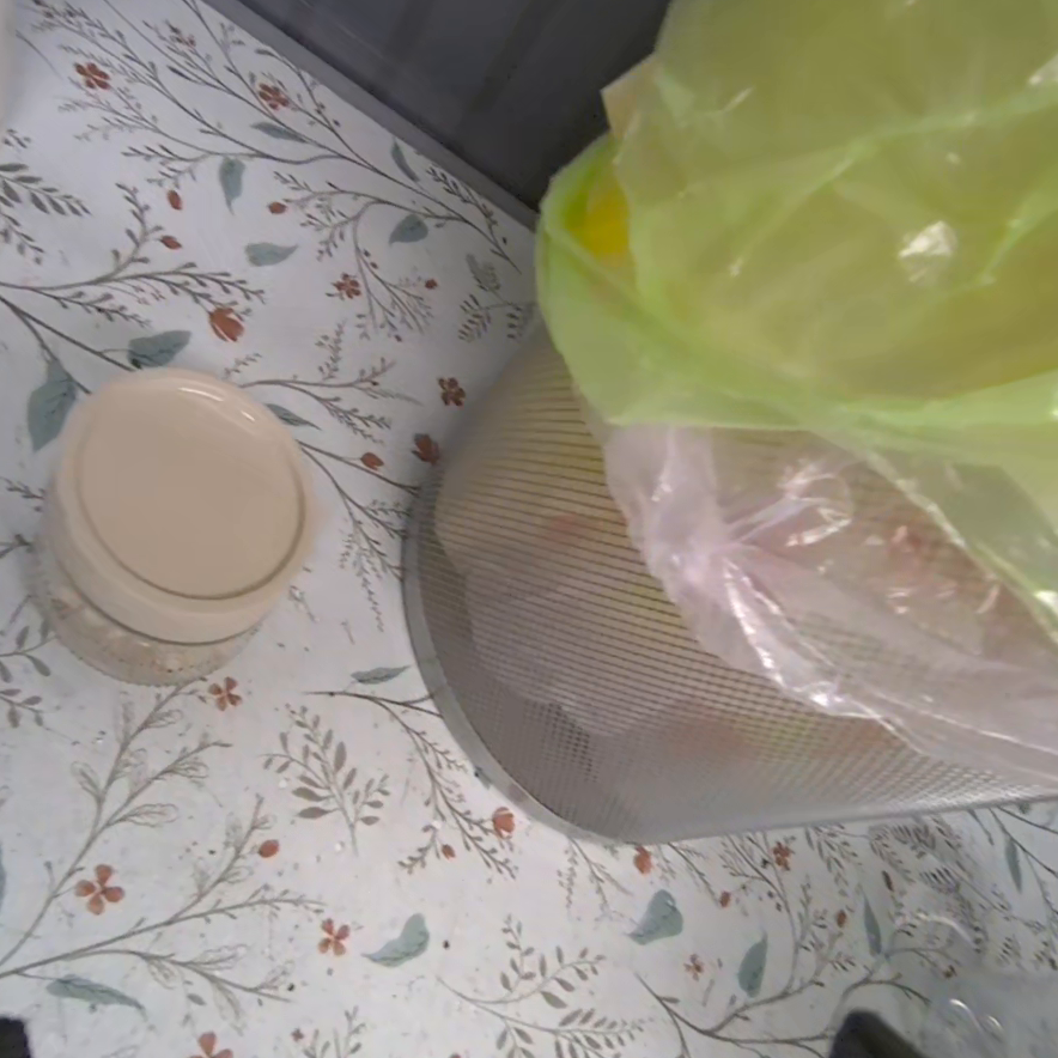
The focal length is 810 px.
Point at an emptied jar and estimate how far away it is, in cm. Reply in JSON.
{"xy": [182, 509], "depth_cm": 24.0}
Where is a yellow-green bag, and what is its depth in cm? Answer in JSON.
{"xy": [1013, 205], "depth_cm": 12.5}
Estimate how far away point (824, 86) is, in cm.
14.0
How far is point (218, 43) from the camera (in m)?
0.414
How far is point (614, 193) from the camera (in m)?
0.214
